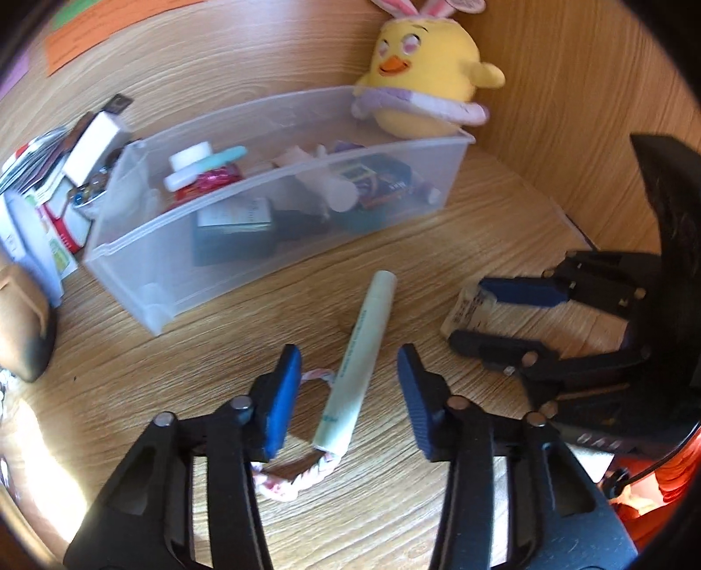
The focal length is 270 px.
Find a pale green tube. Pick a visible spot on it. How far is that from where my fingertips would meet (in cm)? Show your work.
Where the fingertips would meet: pixel (349, 353), depth ≈ 13.1 cm
Pale green tube: pixel (334, 432), depth ≈ 10.6 cm
Forward = object depth − fingertip depth = 10.6 − 13.1 = -2.5 cm
Right of the fingertips ≈ -0.7 cm
Down from the fingertips ≈ 3.1 cm
Total distance = √(forward² + right² + down²) = √((-2.5)² + (-0.7)² + 3.1²) = 4.0 cm
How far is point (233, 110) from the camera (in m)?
0.197
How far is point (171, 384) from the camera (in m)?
0.126
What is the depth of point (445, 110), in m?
0.215
